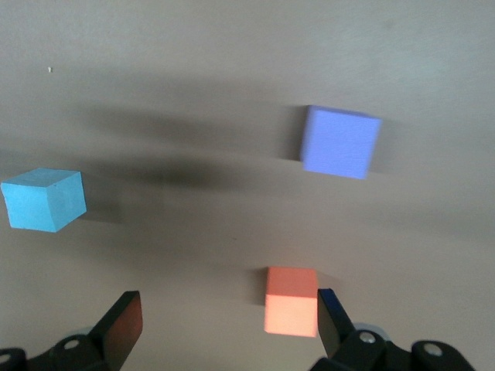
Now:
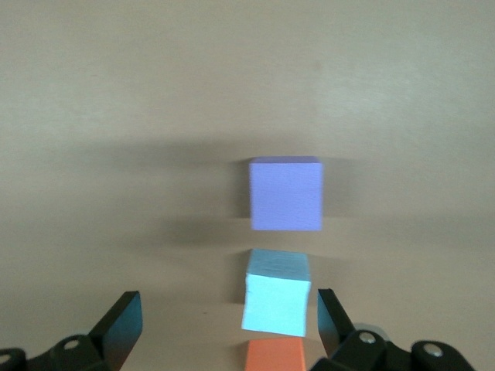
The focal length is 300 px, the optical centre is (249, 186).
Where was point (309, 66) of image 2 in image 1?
[381, 24]
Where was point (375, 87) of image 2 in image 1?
[437, 55]
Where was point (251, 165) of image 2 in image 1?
[315, 111]
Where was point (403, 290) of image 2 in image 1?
[411, 242]
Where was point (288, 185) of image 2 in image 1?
[345, 135]
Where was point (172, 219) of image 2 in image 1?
[220, 150]
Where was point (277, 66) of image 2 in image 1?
[350, 18]
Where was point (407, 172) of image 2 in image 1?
[443, 141]
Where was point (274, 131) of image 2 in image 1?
[333, 83]
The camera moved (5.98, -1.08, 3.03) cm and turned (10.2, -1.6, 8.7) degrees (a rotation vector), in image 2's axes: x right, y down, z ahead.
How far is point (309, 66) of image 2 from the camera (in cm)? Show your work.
Match in image 1: (381, 24)
Lens distortion: small
Corrected for the turn = (381, 24) rotated by (-10.2, 1.6, -8.7) degrees = (360, 69)
Disparity in x = 360 - 309 = 51 px
Pixels from centre = 360 - 249 = 111 px
Depth = (focal length · move right - pixels from centre · move ahead) / disparity = (300 · 5.98 - 111 · 3.03) / 51 = (1794 - 336.33) / 51 = 1457.67 / 51 = 28.6 cm
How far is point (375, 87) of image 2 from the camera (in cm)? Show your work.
Match in image 1: (437, 55)
Lens distortion: small
Corrected for the turn = (437, 55) rotated by (-10.2, 1.6, -8.7) degrees = (419, 87)
Disparity in x = 419 - 375 = 44 px
Pixels from centre = 419 - 249 = 170 px
Depth = (focal length · move right - pixels from centre · move ahead) / disparity = (300 · 5.98 - 170 · 3.03) / 44 = (1794 - 515.1) / 44 = 1278.9 / 44 = 29.1 cm
